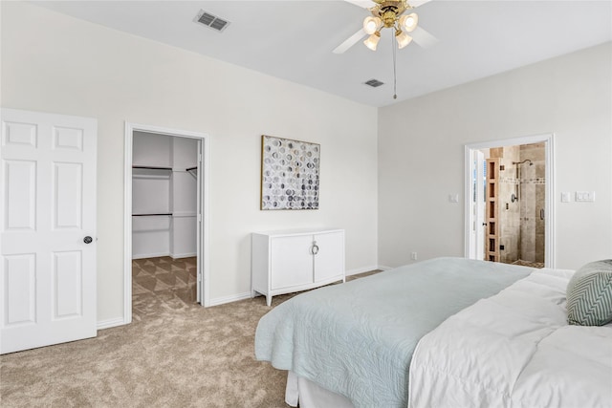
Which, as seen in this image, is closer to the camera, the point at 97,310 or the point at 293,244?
the point at 97,310

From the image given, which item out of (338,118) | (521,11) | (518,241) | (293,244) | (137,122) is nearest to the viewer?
(521,11)

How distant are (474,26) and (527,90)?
141 cm

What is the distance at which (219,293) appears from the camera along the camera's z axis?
3.63 meters

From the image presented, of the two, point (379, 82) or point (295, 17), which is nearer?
point (295, 17)

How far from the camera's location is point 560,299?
1.45m

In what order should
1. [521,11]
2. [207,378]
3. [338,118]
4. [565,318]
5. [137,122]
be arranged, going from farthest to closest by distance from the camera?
1. [338,118]
2. [137,122]
3. [521,11]
4. [207,378]
5. [565,318]

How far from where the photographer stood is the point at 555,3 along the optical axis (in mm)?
2533

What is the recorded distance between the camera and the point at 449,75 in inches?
157

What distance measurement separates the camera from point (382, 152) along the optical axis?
5.32 m

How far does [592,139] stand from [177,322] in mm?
4679

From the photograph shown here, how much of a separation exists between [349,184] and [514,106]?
240 cm

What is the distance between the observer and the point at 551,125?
354 centimetres

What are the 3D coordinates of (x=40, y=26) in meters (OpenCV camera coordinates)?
(-2.28, -1.53, 2.67)

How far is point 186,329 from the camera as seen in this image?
2893 millimetres

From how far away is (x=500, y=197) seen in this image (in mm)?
5531

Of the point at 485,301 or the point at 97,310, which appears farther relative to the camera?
the point at 97,310

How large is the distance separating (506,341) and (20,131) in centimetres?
344

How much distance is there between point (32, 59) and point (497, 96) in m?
4.96

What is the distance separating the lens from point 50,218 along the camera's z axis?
2.59 metres

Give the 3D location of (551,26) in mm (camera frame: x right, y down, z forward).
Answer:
(2271, -1647, 2869)

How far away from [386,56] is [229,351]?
11.1 feet

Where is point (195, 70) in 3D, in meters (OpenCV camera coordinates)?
(-1.23, -1.49, 3.46)
